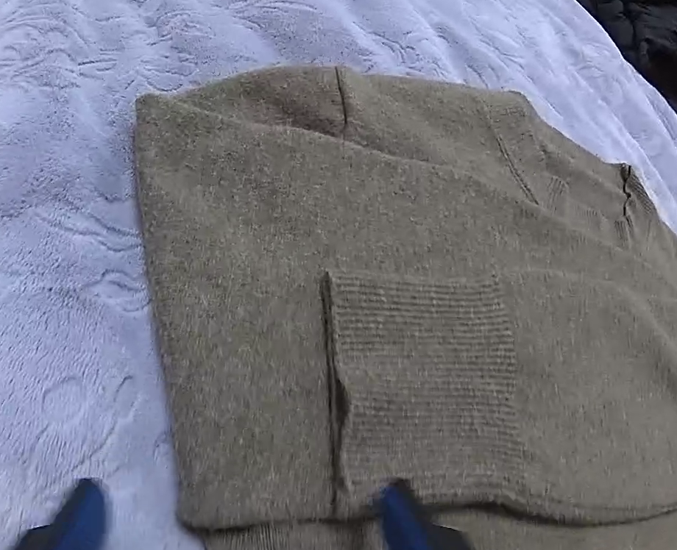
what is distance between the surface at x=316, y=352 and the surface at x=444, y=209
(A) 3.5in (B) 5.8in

A

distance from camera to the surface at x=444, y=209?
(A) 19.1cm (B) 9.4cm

A

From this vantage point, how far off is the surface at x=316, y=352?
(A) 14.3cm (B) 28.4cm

A

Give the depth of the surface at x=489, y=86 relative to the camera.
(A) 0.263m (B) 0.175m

A

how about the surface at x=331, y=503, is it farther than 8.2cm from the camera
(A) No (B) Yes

B

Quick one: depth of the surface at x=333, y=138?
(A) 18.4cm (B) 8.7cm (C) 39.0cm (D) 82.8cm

A

